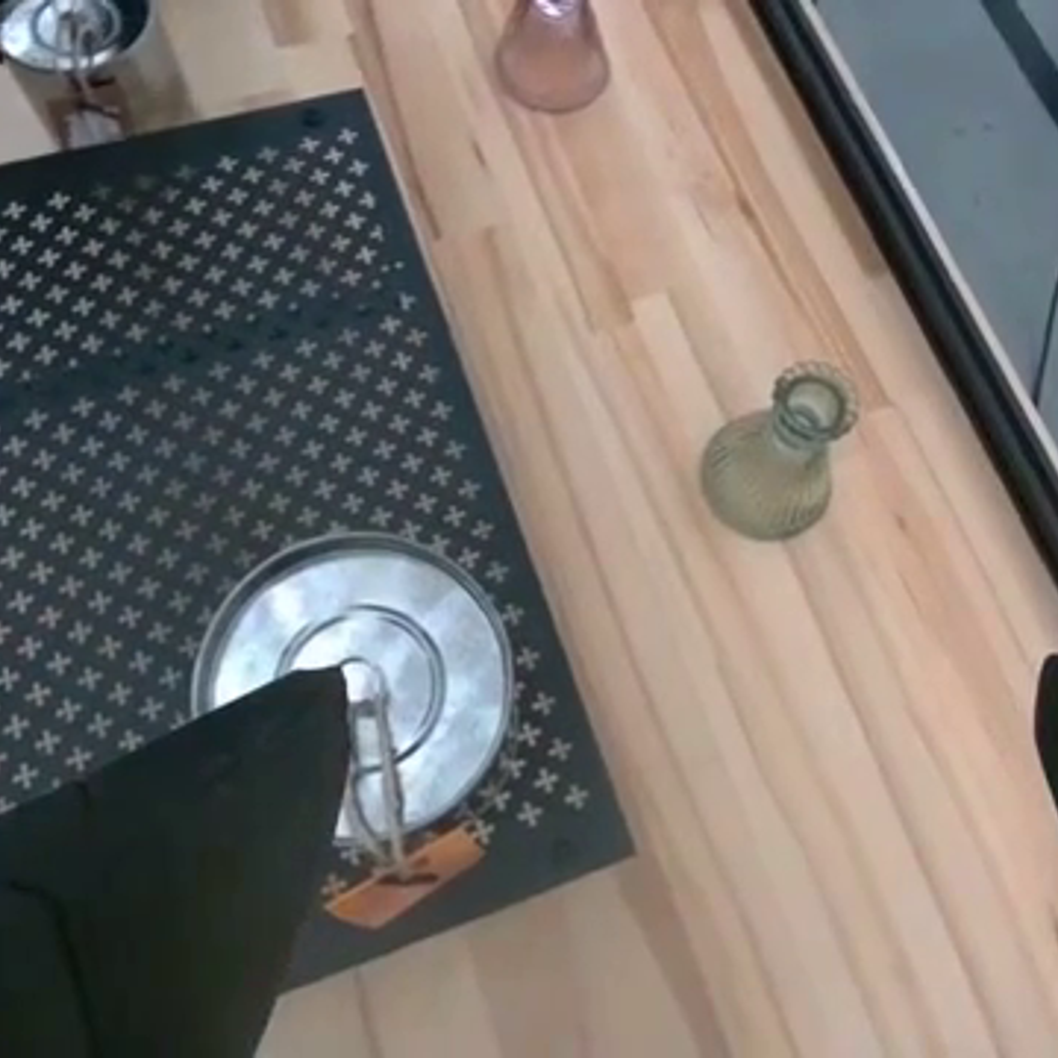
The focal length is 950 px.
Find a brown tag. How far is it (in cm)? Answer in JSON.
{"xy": [389, 894], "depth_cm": 22.5}
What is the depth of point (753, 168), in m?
0.569
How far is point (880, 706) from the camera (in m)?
0.471
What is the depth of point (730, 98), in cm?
58.5
